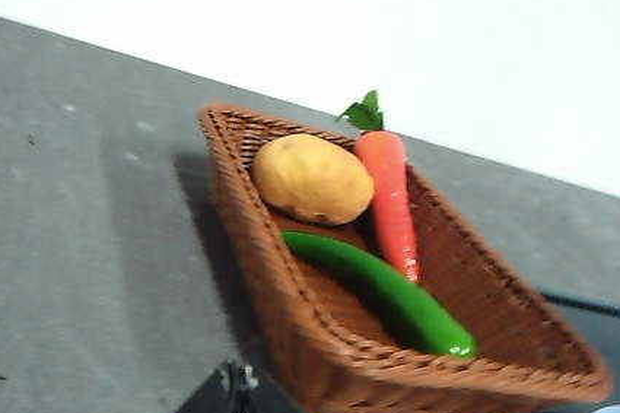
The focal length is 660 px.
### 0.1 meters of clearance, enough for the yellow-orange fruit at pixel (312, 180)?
yep

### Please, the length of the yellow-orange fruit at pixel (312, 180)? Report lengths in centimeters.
about 9.1 centimeters

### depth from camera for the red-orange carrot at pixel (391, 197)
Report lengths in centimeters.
about 49.8 centimeters

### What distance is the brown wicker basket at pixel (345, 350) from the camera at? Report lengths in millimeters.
about 286 millimeters

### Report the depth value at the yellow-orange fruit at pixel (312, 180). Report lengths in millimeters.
about 472 millimeters

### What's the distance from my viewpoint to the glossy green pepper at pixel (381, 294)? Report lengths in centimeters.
about 40.9 centimeters

